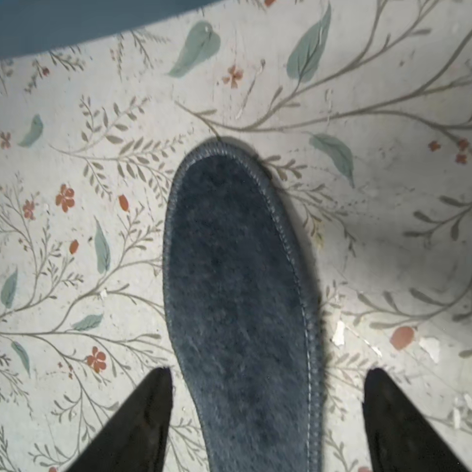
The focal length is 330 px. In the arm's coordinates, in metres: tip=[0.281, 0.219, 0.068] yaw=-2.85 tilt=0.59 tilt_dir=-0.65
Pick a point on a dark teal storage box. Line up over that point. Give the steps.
Dark teal storage box: pixel (70, 2)
Spot straight below the gripper: (316, 325)
Gap right in the picture ≈ -0.086 m
Gap up in the picture ≈ 0.122 m
Picture right, in the arm's axes = (cos(yaw), sin(yaw)) = (cos(-2.85), sin(-2.85)) = (-0.958, -0.287)
Picture up, in the arm's axes = (-sin(yaw), cos(yaw)) = (0.287, -0.958)
Move = gap right × picture right + gap up × picture up = -0.086 × (-0.958, -0.287) + 0.122 × (0.287, -0.958) = (0.117, -0.092) m
New position = tip + move = (0.281, 0.219) + (0.117, -0.092) = (0.398, 0.127) m
Length of the move = √(0.117² + (-0.092)²) = 0.149 m
Lined up to begin with (within 0.02 m)? 0.149 ≥ 0.02, so no
